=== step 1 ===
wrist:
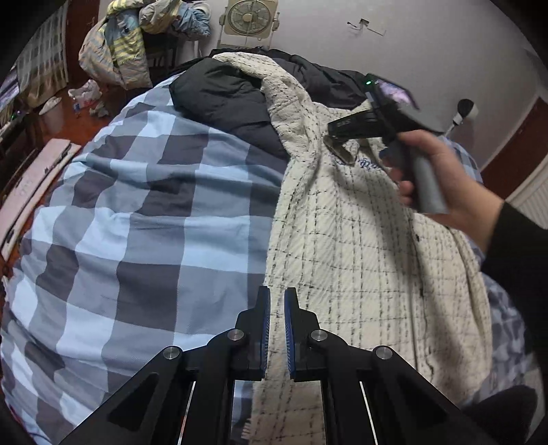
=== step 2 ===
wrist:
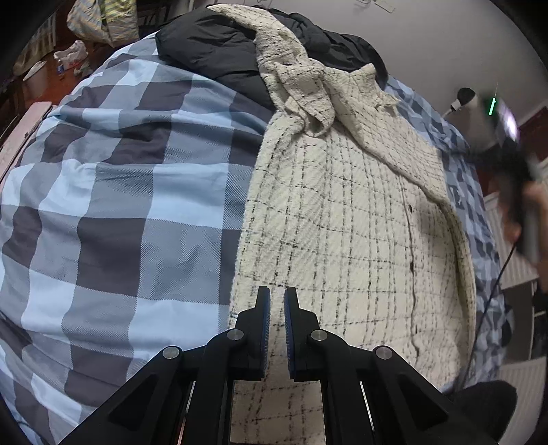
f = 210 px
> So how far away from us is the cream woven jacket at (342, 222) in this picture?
24.4 cm
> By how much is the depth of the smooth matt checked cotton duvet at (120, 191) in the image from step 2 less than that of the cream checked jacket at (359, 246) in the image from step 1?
10.8 cm
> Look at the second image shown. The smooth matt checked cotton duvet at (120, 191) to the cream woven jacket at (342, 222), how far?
25.6 cm
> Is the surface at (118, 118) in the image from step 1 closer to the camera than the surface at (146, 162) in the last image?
no
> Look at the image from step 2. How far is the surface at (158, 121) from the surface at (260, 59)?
19.2 cm
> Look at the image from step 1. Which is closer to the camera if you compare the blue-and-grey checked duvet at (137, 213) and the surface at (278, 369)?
the surface at (278, 369)
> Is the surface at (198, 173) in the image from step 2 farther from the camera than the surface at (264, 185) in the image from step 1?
no
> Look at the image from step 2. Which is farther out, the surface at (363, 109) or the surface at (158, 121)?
the surface at (363, 109)
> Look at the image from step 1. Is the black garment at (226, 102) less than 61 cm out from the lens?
yes
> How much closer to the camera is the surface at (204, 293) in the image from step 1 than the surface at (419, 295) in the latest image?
4.1 cm
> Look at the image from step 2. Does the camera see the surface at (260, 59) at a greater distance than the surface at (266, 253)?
yes
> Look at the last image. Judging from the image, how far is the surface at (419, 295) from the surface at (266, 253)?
24.4 cm
